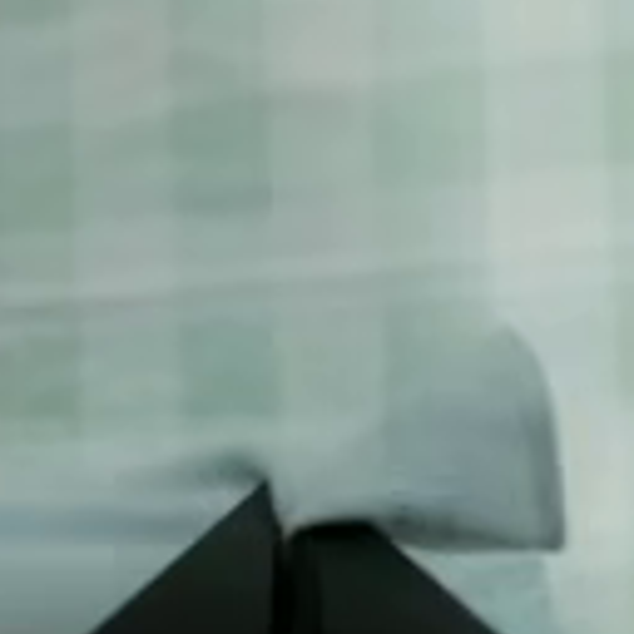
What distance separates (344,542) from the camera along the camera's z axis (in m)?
0.165

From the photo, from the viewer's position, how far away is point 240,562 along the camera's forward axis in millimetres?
158

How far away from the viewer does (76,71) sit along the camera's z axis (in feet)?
1.452

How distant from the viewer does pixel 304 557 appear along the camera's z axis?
0.563ft

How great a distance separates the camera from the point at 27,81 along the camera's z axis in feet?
1.466

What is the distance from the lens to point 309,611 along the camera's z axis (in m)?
0.173

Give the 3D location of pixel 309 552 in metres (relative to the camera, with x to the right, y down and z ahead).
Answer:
(-0.001, 0.035, 0.168)

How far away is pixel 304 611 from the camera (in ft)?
0.588

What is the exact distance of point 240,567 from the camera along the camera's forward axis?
155mm

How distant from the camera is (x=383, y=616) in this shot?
5.52 inches
